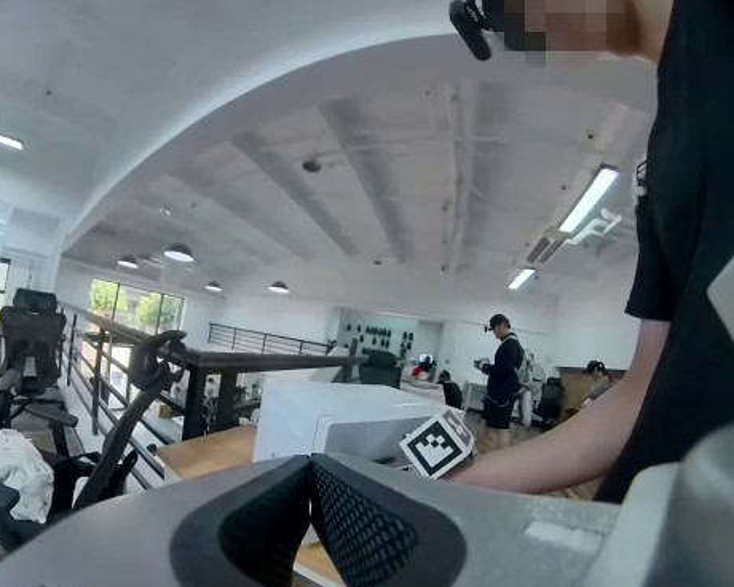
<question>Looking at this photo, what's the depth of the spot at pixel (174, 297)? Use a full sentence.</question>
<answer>The spot at pixel (174, 297) appears at a camera distance of 5.22 m.</answer>
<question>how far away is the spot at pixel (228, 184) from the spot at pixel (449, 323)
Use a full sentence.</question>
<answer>The segment joining the spot at pixel (449, 323) and the spot at pixel (228, 184) has a length of 5.52 m.</answer>
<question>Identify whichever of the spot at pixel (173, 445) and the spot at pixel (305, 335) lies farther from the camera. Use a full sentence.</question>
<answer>Of the spot at pixel (173, 445) and the spot at pixel (305, 335), the more distant from the viewpoint is the spot at pixel (305, 335).</answer>
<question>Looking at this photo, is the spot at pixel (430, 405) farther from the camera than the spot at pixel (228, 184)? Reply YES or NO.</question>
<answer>NO.</answer>
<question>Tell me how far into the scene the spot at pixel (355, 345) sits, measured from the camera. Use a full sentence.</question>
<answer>The depth of the spot at pixel (355, 345) is 5.84 m.</answer>
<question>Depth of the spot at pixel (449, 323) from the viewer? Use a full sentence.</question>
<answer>Seen from the camera, the spot at pixel (449, 323) lies at a depth of 5.82 m.</answer>
